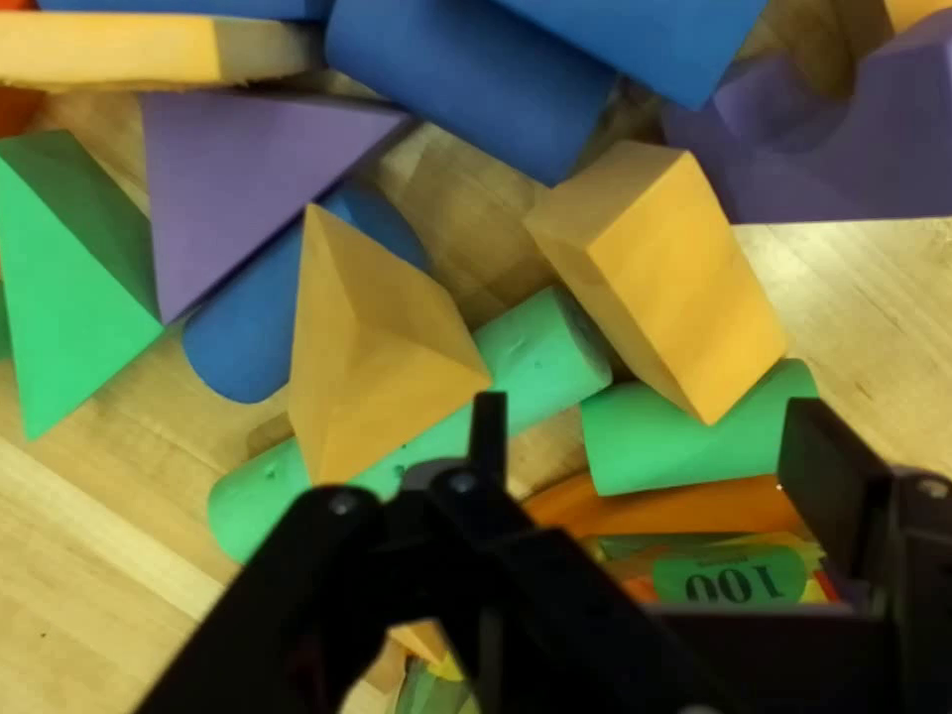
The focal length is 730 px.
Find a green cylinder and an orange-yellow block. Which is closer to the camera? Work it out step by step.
Green cylinder: pixel (653, 449), depth: about 23.0 cm
Orange-yellow block: pixel (631, 229), depth: about 18.1 cm
Comparison: 18.1 < 23.0
Closer: orange-yellow block
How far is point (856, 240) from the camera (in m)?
0.234
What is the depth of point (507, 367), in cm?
22.0
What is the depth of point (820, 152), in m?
0.168
